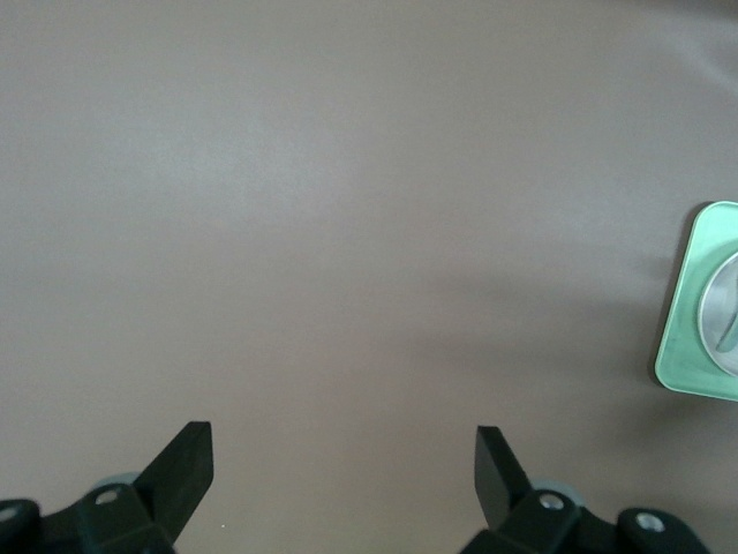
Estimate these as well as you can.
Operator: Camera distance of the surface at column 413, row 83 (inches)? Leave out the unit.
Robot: 22.9
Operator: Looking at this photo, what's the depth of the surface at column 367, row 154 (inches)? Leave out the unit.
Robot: 23.4
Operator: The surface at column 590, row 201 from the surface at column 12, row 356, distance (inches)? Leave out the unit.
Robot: 33.1
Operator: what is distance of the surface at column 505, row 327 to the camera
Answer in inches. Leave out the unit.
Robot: 24.5
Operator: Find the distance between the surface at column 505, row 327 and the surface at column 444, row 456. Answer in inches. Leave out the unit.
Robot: 8.2
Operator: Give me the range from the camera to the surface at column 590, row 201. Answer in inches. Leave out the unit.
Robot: 23.6
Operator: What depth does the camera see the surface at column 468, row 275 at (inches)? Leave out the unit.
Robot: 24.1
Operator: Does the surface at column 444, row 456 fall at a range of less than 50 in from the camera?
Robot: Yes
